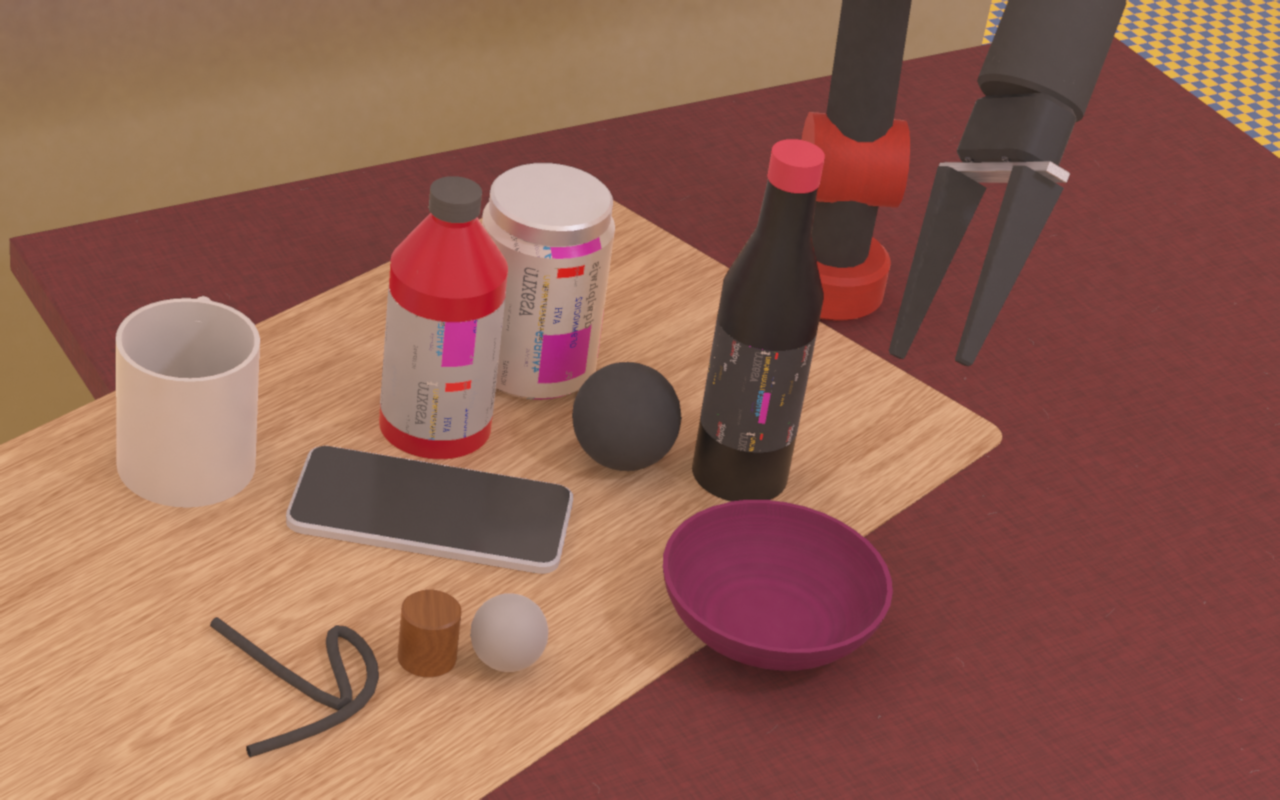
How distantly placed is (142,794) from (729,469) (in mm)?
418

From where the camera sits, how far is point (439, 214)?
143.4 cm

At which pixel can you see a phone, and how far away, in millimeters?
(431, 509), 1462 millimeters

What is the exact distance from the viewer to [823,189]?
5.348 feet

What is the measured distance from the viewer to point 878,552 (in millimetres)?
1429

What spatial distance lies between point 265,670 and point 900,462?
440 mm

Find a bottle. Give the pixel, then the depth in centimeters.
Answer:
[443, 329], 145.5 centimeters

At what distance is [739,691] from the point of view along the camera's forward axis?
54.40 inches

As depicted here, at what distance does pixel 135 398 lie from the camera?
141.2cm

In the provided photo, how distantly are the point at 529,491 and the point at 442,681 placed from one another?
16.7 cm

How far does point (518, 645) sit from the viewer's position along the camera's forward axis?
1.345 m

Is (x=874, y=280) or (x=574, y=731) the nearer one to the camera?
(x=574, y=731)

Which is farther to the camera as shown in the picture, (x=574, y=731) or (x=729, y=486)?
(x=729, y=486)

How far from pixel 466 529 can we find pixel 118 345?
22.5cm

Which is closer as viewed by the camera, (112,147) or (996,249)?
(996,249)

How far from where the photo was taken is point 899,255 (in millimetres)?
1763

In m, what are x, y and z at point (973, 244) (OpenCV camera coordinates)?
(0.239, -0.112, 1.787)

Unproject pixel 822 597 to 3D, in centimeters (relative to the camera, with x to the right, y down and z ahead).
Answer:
(10.6, 11.4, 144.3)

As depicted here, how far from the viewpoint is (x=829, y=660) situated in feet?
4.493
